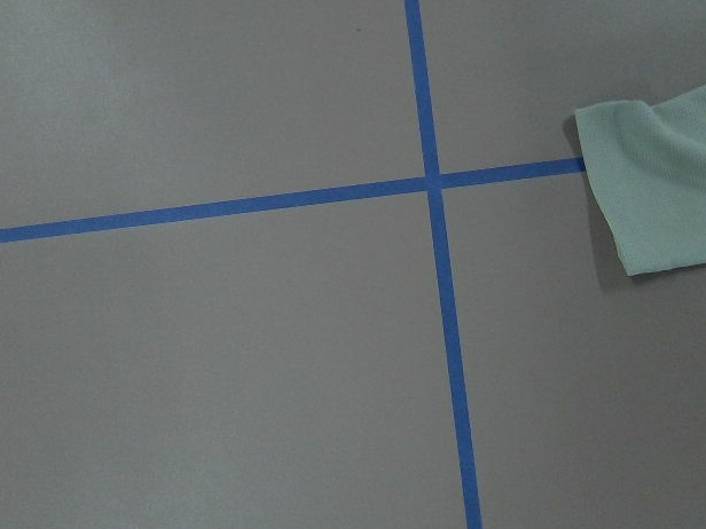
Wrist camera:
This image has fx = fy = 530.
point (94, 197) distance from viewpoint: 0.376 meters
camera-to-point (256, 143) distance: 0.370 meters
distance between point (685, 388) and point (252, 181): 0.319 meters
Euclidean distance point (580, 330) to point (94, 197): 0.346 meters
point (296, 101) z-depth: 0.369 meters
point (580, 330) z distance from camera: 0.352 meters
